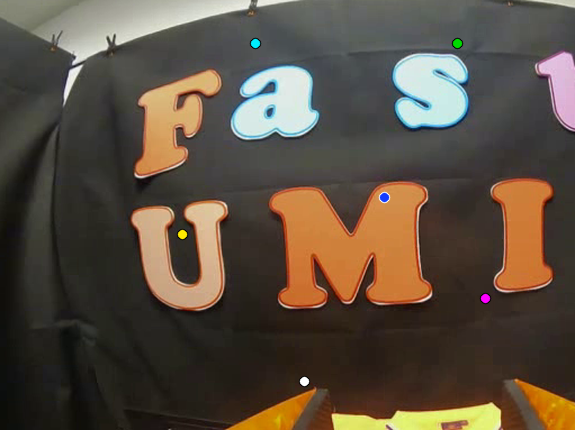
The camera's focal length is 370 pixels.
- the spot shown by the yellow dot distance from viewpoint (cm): 99
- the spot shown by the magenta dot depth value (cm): 79
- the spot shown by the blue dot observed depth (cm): 86
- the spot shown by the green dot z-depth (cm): 89
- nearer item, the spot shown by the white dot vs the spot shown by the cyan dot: spot shown by the white dot
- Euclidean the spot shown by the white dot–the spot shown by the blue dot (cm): 58
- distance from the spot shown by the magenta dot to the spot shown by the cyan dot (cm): 106
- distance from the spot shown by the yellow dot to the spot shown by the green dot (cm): 98
